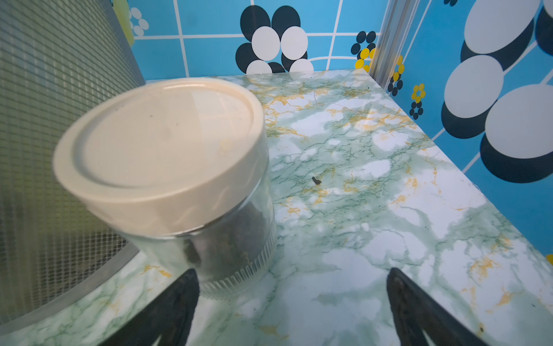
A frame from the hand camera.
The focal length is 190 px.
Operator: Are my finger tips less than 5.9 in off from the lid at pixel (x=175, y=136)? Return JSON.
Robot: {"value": true}
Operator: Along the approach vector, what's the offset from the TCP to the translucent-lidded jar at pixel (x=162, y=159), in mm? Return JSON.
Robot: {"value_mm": 6}
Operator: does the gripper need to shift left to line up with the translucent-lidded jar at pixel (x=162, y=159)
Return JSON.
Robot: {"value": true}
